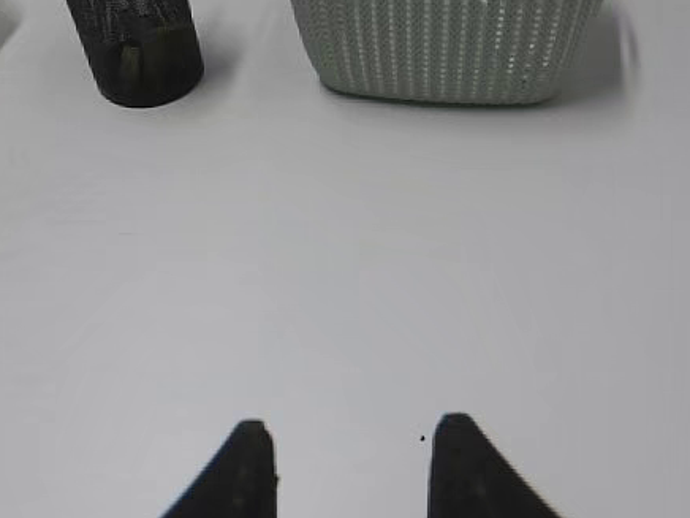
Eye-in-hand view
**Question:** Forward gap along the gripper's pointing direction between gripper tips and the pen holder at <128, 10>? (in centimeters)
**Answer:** 42.0cm forward.

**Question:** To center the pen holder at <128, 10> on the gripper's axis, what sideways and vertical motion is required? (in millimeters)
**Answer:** It's 131mm left and 46mm up in the gripper's frame.

